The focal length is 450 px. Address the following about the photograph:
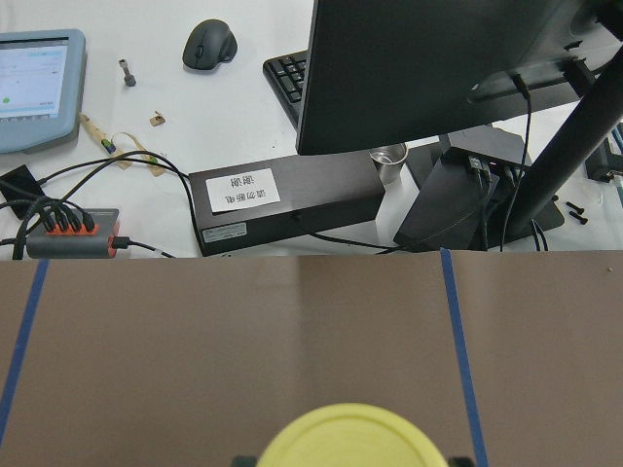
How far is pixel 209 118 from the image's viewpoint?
0.669 meters

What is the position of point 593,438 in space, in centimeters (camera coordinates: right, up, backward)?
(24.7, -18.2, -39.3)

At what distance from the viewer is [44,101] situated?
0.622 m

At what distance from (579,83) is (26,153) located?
68.2 centimetres

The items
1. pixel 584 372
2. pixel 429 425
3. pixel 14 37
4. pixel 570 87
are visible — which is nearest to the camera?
pixel 429 425

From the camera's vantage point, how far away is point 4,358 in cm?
39.1

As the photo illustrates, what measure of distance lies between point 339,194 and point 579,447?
34.2 centimetres

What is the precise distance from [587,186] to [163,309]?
23.85 inches

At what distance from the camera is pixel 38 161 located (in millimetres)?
608

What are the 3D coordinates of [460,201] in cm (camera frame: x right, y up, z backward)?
(19.1, 3.9, -57.9)

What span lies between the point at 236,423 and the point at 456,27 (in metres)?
0.375

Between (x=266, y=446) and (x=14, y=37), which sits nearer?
(x=266, y=446)

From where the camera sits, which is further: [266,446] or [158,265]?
[158,265]

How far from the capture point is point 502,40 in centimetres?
39.5

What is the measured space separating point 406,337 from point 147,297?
9.74 inches

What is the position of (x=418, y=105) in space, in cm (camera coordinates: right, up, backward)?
(10.4, 12.5, -44.5)

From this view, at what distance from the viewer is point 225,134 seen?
65.7cm

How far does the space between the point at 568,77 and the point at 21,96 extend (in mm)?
693

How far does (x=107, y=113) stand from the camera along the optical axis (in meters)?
0.659

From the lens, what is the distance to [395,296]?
17.46 inches

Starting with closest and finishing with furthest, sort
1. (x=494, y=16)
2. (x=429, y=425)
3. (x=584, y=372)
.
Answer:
(x=494, y=16) → (x=429, y=425) → (x=584, y=372)

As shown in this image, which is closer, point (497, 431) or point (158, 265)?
point (497, 431)

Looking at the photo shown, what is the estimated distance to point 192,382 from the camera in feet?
1.288
